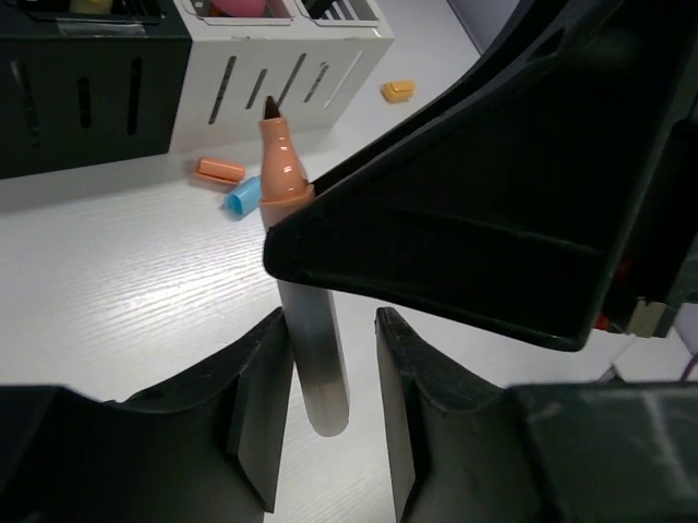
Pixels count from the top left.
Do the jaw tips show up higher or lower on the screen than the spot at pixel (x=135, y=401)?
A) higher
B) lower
A
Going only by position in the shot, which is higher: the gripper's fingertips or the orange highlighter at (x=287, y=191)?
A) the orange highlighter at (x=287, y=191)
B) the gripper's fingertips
A
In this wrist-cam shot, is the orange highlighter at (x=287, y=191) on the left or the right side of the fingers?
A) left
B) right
A
